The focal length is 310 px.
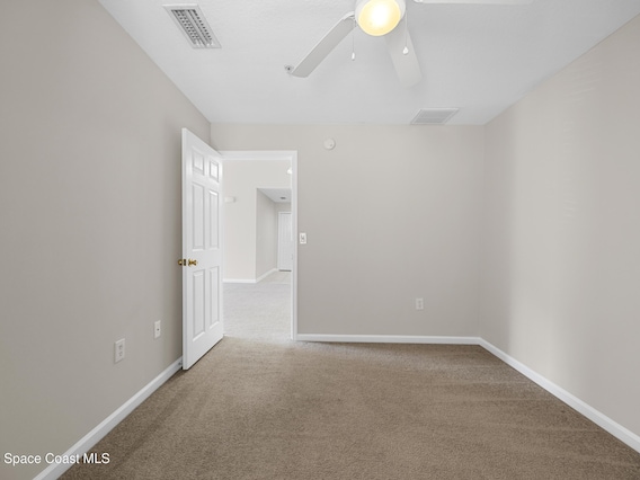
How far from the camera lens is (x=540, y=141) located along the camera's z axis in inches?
100

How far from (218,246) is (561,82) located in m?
3.28

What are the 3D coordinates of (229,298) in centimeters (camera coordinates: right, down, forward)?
(-173, 110, 596)

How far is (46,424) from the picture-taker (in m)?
1.41

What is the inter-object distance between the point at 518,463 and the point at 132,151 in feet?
9.43

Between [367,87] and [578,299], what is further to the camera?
[367,87]

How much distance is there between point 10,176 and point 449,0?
74.3 inches

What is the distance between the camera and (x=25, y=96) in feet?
4.26

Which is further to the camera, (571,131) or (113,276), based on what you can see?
(571,131)

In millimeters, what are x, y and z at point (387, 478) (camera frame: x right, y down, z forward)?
(319, 1136, 1492)

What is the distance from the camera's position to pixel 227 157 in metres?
3.59

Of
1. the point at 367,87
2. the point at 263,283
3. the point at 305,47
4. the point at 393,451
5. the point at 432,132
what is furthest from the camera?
the point at 263,283

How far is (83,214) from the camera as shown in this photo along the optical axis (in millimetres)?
1629

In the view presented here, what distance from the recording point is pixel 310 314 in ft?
11.4

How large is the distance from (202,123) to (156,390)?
8.23ft

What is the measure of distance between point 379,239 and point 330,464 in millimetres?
2292

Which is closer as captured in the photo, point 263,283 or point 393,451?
point 393,451

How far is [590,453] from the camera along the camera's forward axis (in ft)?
5.54

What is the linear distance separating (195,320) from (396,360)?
1.89 metres

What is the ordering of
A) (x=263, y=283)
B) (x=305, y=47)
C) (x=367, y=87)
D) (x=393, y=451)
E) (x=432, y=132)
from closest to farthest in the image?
(x=393, y=451) < (x=305, y=47) < (x=367, y=87) < (x=432, y=132) < (x=263, y=283)

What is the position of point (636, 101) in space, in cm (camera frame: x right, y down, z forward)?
(178, -78, 176)

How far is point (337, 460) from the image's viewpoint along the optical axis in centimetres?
161

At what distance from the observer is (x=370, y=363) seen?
2887 millimetres
